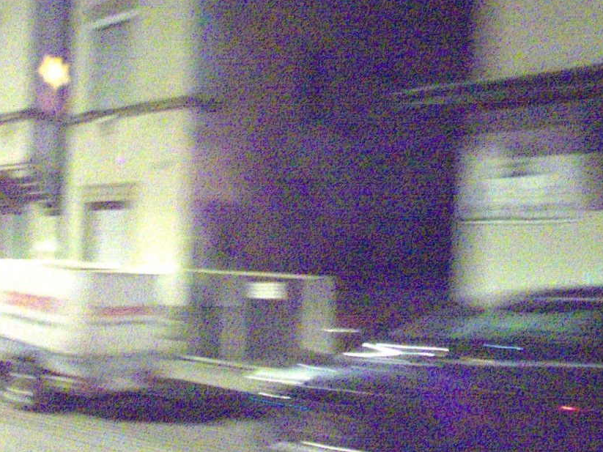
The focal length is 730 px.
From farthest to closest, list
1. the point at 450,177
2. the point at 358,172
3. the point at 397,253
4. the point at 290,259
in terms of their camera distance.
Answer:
the point at 450,177 → the point at 397,253 → the point at 358,172 → the point at 290,259

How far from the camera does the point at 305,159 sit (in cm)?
1368

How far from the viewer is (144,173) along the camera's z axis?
12154 millimetres

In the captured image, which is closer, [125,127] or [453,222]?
[125,127]

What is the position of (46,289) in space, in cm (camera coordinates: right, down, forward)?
(-278, 67, 770)

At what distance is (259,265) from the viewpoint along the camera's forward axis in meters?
13.1

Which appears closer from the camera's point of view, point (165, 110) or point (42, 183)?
point (165, 110)

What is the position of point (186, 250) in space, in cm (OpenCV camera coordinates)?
(-186, 38, 1157)

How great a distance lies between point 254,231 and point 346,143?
11.6ft

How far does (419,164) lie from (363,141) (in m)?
2.64

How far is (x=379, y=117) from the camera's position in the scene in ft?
54.4

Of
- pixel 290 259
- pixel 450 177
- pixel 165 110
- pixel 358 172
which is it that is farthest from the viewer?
pixel 450 177

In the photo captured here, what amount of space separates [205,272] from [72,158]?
3611 millimetres

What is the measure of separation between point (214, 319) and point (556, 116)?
20.2 ft

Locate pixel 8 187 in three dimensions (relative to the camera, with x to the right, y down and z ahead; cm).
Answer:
(-605, -77, 1461)

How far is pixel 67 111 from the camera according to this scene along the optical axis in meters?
13.4

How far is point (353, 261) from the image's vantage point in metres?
15.7

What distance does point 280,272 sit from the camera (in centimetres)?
1364

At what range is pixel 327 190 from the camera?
1432cm

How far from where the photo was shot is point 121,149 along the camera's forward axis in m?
12.5

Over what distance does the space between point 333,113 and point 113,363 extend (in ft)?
26.6

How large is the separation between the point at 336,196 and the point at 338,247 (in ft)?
3.69

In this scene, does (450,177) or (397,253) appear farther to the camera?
(450,177)
